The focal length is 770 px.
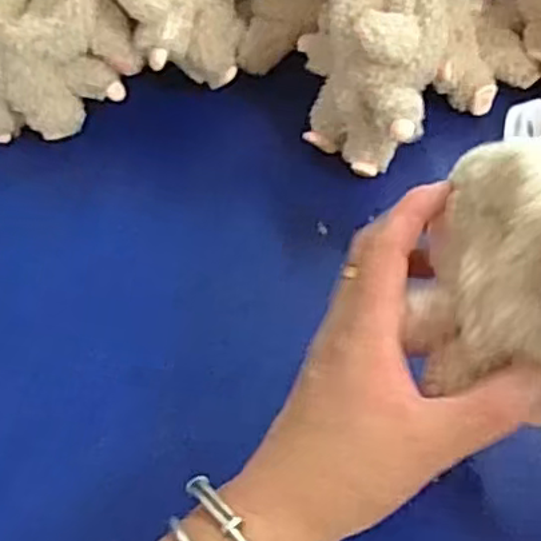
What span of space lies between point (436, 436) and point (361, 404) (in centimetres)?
3.2

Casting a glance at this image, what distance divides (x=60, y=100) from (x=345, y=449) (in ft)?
0.951

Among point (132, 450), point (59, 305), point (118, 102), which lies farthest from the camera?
point (118, 102)

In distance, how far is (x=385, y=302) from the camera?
0.312m

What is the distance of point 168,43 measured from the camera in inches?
18.24

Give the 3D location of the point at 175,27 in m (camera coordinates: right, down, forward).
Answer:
(-0.055, -0.144, 0.463)

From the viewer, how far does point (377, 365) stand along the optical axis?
0.303 metres

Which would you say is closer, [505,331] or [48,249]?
[505,331]

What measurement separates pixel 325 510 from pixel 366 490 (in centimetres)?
1.8

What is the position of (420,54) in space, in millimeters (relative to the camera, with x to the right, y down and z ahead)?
(84, -120, 419)

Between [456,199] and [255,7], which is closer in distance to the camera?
[456,199]

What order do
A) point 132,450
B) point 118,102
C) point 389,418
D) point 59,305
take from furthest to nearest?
point 118,102 > point 59,305 > point 132,450 > point 389,418

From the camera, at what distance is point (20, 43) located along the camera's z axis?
457mm

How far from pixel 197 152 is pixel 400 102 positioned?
156 millimetres

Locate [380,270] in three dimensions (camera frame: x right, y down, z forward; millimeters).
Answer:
(46, 0, 313)

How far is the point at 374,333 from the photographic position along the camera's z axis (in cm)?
30.8

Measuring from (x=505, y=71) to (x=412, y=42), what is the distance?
0.104 meters

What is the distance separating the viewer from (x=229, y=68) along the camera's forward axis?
1.615 ft

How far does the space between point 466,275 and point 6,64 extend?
0.307m

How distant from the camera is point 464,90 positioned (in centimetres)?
47.7

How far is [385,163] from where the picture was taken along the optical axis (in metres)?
0.460

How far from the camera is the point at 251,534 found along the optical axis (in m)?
0.295

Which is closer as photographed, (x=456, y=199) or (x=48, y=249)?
(x=456, y=199)
